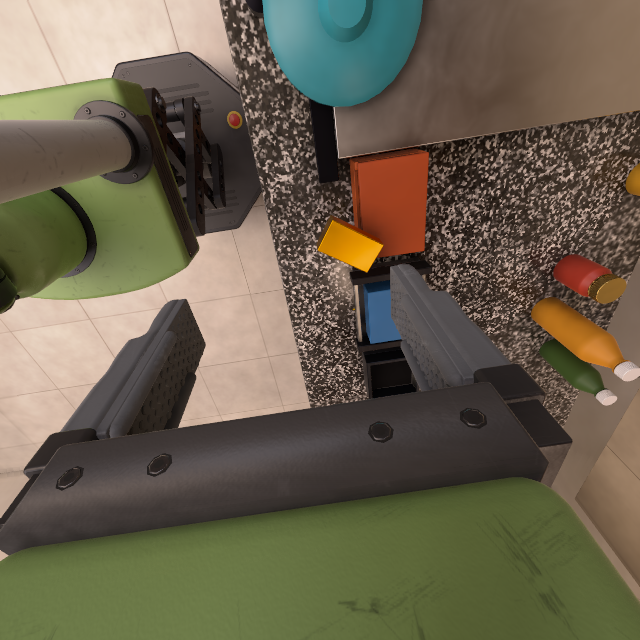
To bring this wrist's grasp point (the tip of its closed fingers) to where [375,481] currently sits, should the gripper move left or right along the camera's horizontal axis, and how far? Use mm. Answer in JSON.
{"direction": "right", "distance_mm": 22}

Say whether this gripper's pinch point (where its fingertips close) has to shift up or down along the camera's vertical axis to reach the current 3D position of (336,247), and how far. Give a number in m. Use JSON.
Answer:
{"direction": "up", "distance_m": 0.098}

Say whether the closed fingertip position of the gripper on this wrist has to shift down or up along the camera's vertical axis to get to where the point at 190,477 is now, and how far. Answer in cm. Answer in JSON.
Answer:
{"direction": "down", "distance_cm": 3.5}

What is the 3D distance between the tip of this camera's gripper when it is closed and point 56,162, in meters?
0.258

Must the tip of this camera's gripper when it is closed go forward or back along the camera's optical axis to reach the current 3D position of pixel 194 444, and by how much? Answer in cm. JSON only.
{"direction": "back", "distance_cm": 8.9}

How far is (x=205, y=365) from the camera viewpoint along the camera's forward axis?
6.034 feet

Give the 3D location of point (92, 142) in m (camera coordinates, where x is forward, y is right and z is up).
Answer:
(0.305, -0.221, 0.172)

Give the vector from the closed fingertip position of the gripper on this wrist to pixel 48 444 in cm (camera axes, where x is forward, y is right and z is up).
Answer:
(-7.3, -5.6, -3.8)

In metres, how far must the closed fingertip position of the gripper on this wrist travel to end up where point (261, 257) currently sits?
1.413

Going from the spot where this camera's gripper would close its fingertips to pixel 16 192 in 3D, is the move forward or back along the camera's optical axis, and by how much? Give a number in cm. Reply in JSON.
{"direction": "forward", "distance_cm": 7.4}

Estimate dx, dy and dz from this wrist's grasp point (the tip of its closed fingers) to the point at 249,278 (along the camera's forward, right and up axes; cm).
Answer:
(141.0, -33.8, 20.1)

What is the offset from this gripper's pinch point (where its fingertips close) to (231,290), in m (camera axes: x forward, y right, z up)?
(1.439, -0.436, 0.144)

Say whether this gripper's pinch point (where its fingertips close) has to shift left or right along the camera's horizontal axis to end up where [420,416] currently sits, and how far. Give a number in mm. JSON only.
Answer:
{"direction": "right", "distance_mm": 33}

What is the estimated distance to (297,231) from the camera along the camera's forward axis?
526 millimetres

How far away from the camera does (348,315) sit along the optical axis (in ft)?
2.045

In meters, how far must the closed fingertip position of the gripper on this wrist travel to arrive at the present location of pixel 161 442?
0.095

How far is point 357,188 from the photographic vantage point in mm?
462

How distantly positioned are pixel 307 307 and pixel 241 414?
5.542 ft

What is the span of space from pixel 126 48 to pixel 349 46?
1.174m

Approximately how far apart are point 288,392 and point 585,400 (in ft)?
4.918
